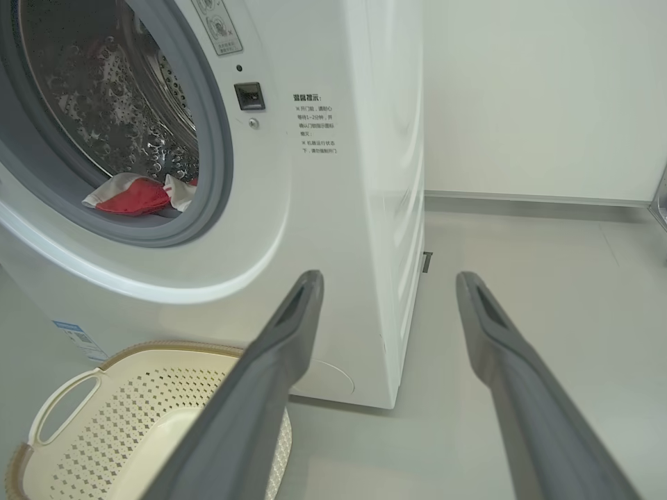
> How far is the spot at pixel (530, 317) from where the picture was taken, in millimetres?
641 millimetres.
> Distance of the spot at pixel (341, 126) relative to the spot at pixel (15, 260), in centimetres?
55.3 centimetres.
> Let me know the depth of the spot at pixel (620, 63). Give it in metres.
0.659 metres.
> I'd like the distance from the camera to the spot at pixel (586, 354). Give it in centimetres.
54.7 centimetres.
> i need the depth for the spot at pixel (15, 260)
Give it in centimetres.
53.7 centimetres.
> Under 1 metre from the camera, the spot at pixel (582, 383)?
Yes.
